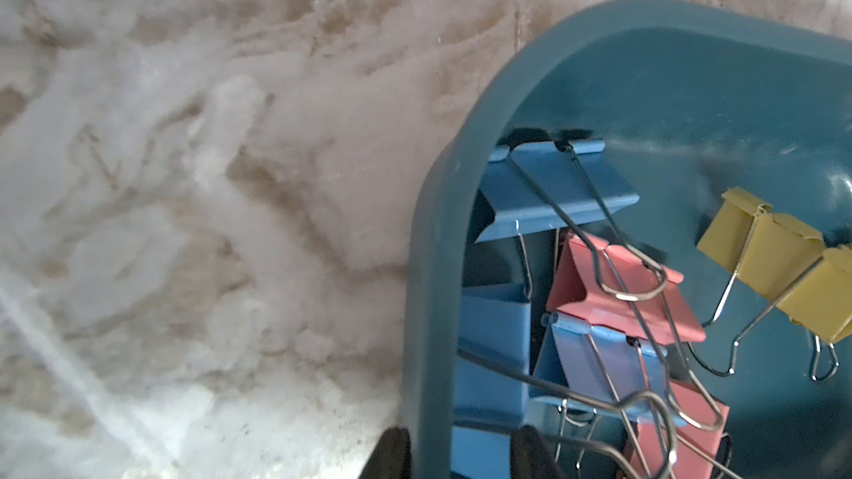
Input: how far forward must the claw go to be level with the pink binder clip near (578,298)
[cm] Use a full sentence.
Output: Along where the gripper points, the separation between its tips and the pink binder clip near (578,298) is 4.1 cm.
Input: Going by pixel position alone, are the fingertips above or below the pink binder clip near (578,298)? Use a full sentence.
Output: The fingertips appear below the pink binder clip near (578,298) in the frame.
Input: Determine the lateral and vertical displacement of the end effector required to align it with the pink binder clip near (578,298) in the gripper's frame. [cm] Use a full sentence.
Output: The planar move that aligns the end effector with the pink binder clip near (578,298) is 3.4 cm to the right and 0.5 cm up.
